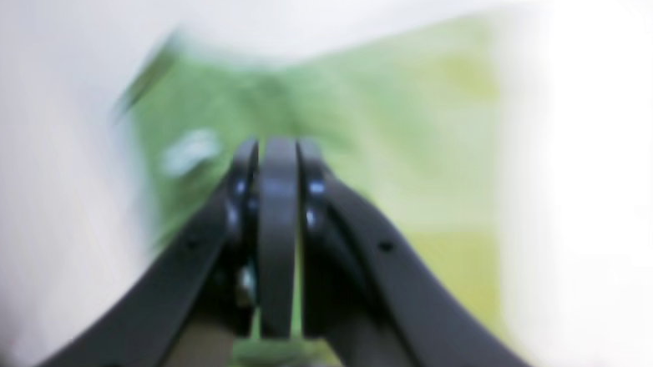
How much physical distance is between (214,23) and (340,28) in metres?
0.08

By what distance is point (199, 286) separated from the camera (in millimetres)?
71

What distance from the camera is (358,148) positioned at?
0.25 m

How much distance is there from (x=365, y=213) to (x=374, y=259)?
0.049ft

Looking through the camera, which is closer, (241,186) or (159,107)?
(241,186)

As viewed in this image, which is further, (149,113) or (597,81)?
(149,113)

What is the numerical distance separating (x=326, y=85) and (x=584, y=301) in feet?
0.55

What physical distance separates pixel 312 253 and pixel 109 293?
295mm

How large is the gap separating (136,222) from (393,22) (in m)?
0.21

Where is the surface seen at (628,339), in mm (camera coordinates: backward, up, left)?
(-219, -72, -139)

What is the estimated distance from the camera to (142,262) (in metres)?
0.32

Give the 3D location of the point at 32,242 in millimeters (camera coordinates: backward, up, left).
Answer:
(-359, -49, 245)

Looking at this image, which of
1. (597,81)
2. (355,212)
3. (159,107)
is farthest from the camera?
(159,107)

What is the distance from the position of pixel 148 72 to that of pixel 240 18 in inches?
3.03

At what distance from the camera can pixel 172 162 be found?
303mm

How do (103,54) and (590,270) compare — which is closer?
(590,270)

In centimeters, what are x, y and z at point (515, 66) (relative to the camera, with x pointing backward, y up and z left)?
(-22.9, 5.5, -8.9)

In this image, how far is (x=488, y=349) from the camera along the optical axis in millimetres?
63

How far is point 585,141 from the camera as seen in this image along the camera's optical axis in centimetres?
22.1

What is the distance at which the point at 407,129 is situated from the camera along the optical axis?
9.76 inches

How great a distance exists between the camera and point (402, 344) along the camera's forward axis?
6.2 centimetres

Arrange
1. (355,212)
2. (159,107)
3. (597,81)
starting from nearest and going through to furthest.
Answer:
(355,212), (597,81), (159,107)

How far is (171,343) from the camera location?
0.196 feet
